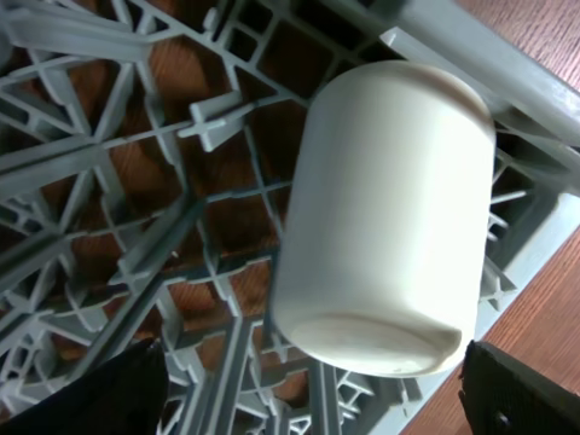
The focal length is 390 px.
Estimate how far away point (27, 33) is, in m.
0.14
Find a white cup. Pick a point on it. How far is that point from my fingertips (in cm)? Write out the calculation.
Where the fingertips would meet: at (314, 360), depth: about 9.5 cm
White cup: at (376, 289), depth: about 10.0 cm
Ahead = object depth - fingertip depth = 10.0 - 9.5 = 0.5 cm
Right of the fingertips: about 1.6 cm
Down from the fingertips: about -1.6 cm
Straight-line distance = sqrt(ahead^2 + right^2 + down^2) = sqrt(0.5^2 + 1.6^2 + (-1.6)^2) = 2.3 cm
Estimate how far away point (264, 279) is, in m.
0.22
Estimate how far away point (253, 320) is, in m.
0.21
